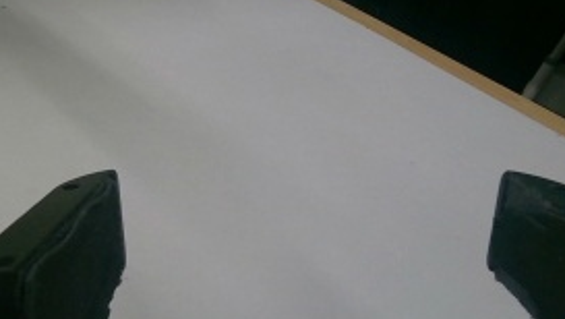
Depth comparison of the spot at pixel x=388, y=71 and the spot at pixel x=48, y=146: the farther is the spot at pixel x=388, y=71.
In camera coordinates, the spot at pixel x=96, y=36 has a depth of 31 cm.
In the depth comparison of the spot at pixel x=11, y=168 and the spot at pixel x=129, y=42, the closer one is the spot at pixel x=11, y=168.
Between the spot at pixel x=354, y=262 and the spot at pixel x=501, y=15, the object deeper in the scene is the spot at pixel x=501, y=15.
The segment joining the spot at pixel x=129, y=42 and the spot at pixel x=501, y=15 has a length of 151 cm.
